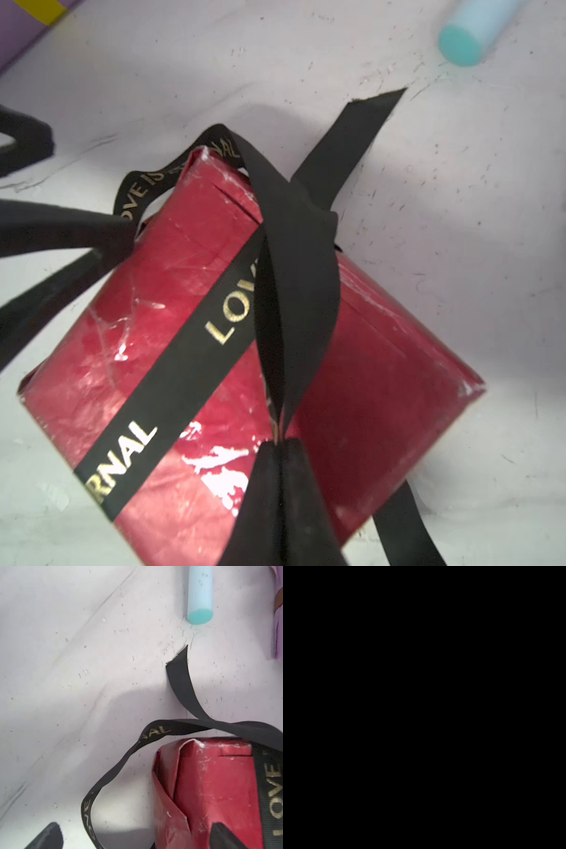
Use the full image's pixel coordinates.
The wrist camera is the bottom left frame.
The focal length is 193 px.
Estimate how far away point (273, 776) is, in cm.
11.6
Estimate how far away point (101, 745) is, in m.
0.173
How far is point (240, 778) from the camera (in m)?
0.111
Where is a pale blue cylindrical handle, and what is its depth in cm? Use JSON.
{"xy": [200, 590], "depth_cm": 19.1}
